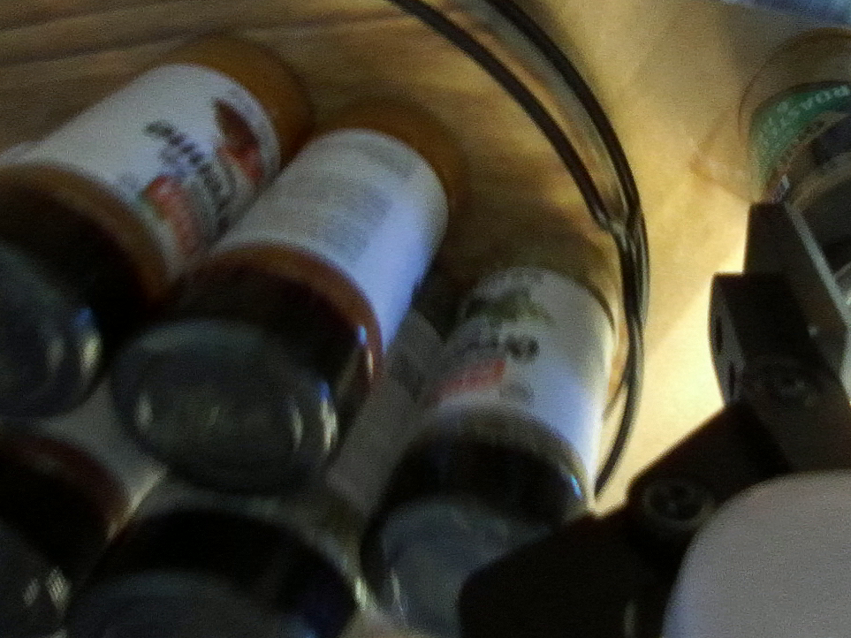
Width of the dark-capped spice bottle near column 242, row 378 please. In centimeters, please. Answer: Probably around 4.0 centimeters.
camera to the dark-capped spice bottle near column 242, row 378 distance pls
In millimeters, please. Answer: Its depth is about 164 millimeters.
